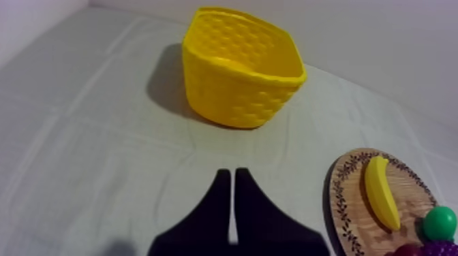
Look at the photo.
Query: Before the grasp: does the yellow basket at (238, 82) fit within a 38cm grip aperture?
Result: Yep.
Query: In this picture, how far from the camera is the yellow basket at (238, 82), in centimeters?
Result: Approx. 35cm.
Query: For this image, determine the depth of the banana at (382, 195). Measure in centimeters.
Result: Approx. 36cm.
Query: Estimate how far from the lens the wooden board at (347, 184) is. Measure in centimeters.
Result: Approx. 39cm.
